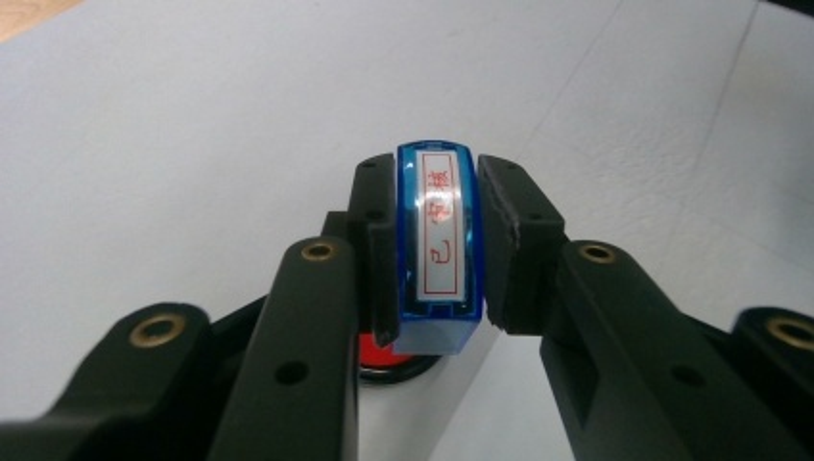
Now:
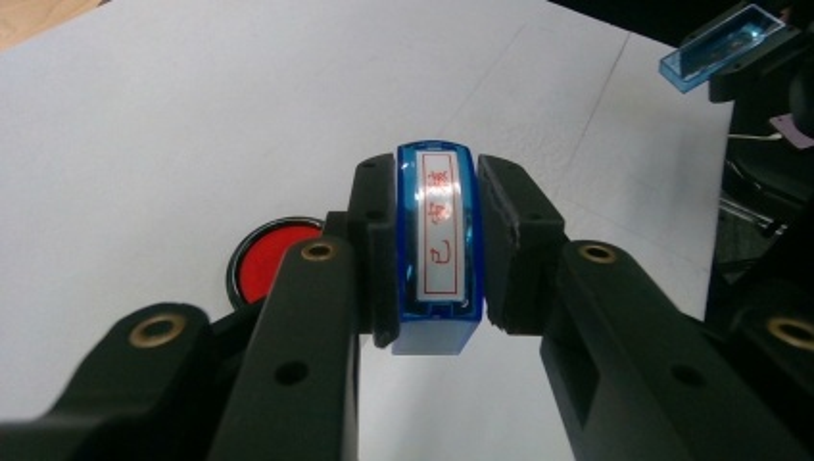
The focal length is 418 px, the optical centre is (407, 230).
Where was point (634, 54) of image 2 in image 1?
[765, 29]
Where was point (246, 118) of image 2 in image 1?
[312, 104]
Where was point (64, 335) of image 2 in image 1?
hidden
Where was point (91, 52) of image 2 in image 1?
[138, 26]
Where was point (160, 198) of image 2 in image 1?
[217, 201]
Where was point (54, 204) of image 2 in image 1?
[100, 206]
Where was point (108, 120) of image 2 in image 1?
[157, 105]
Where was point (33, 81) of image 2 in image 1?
[77, 60]
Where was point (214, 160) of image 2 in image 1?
[276, 155]
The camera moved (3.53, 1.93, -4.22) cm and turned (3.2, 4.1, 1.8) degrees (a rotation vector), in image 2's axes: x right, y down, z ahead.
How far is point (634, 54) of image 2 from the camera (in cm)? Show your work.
Match in image 1: (765, 29)
Lens distortion: small
Corrected for the turn = (765, 29) rotated by (-3.2, -4.1, -1.8) degrees = (703, 57)
Parallax in x = 703 - 634 = 69 px
Pixels from centre = 703 - 407 = 296 px
Depth = (focal length · move right - pixels from centre · move ahead) / parallax = (418 · 3.53 - 296 · (-4.22)) / 69 = (1475.54 - (-1249.12)) / 69 = 2724.66 / 69 = 39.5 cm
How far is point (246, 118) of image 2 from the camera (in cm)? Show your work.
Match in image 1: (312, 104)
Lens distortion: small
Corrected for the turn = (312, 104) rotated by (-3.2, -4.1, -1.8) degrees = (278, 130)
Parallax in x = 278 - 246 = 32 px
Pixels from centre = 278 - 407 = -129 px
Depth = (focal length · move right - pixels from centre · move ahead) / parallax = (418 · 3.53 - (-129) · (-4.22)) / 32 = (1475.54 - 544.38) / 32 = 931.16 / 32 = 29.1 cm
